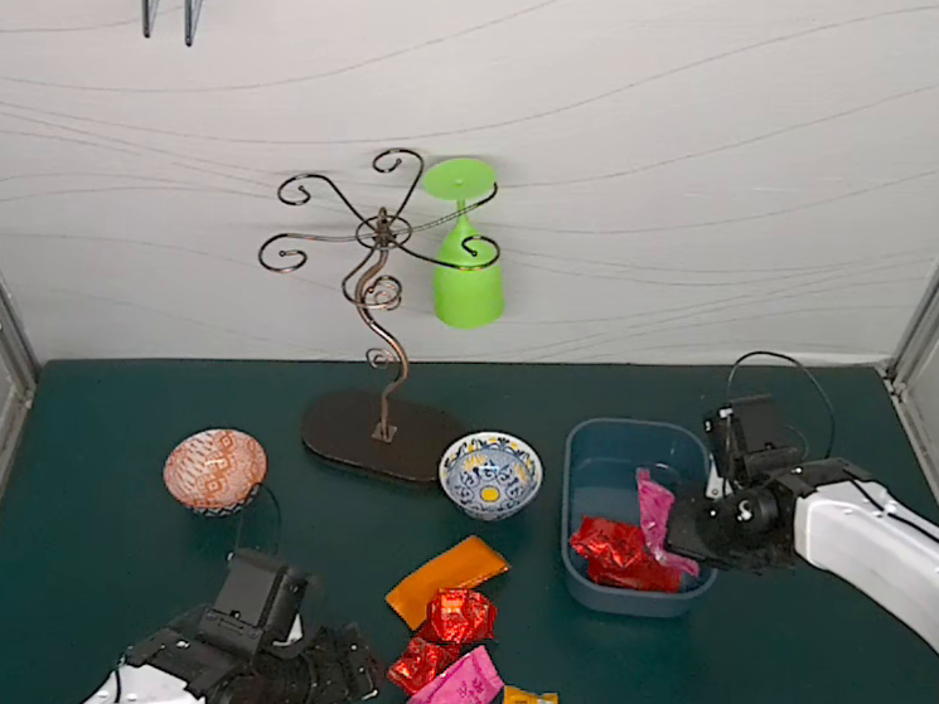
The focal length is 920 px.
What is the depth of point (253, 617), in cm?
68.7
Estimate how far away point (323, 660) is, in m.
0.789
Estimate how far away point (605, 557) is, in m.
1.002
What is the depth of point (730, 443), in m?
0.783
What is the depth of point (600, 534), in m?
1.006
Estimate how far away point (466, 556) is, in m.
1.033
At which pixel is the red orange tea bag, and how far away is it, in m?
(458, 613), 0.968 m
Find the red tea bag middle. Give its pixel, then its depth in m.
(421, 658), 0.941 m
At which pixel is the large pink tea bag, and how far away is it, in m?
(465, 689), 0.907 m
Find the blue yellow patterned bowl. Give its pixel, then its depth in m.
(489, 474), 1.120 m
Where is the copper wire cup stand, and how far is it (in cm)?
(383, 438), 114.8 cm
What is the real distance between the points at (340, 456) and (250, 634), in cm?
46.7
